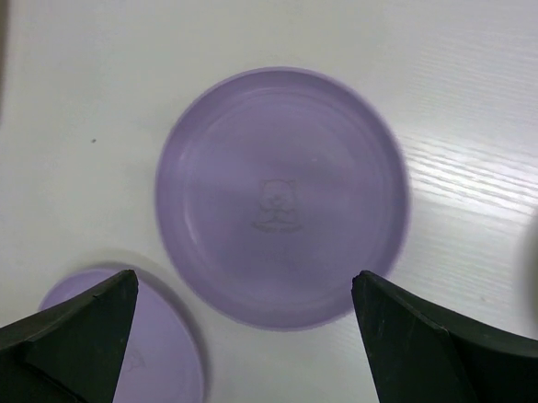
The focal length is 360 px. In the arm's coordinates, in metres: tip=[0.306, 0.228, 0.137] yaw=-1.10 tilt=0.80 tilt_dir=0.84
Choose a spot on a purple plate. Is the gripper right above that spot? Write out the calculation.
Purple plate: pixel (283, 193)
Spot straight below the gripper: (310, 230)
Gap right in the picture ≈ -0.022 m
Gap up in the picture ≈ 0.029 m
Picture right, in the arm's axes = (cos(yaw), sin(yaw)) = (cos(-1.10), sin(-1.10)) = (0.454, -0.891)
Picture up, in the arm's axes = (-sin(yaw), cos(yaw)) = (0.891, 0.454)
Move = gap right × picture right + gap up × picture up = -0.022 × (0.454, -0.891) + 0.029 × (0.891, 0.454) = (0.016, 0.033) m
Target = tip + move = (0.306, 0.228) + (0.016, 0.033) = (0.322, 0.261) m
Distance to move = √(0.016² + 0.033²) = 0.037 m
Lined up (within 0.02 m)? 0.037 ≥ 0.02, so no
